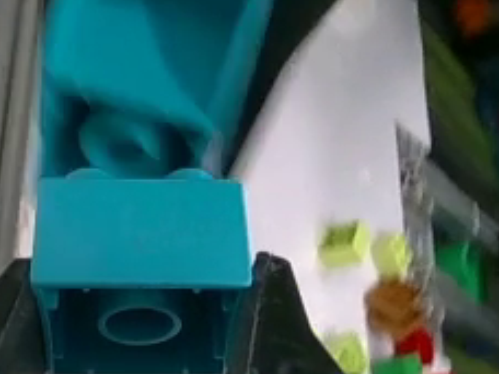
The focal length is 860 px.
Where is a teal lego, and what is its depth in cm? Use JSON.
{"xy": [156, 18], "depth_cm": 15.3}
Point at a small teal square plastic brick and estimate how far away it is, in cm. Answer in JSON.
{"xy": [141, 261], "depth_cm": 12.9}
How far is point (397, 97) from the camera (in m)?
0.92
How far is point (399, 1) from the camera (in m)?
1.00
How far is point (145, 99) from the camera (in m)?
0.15
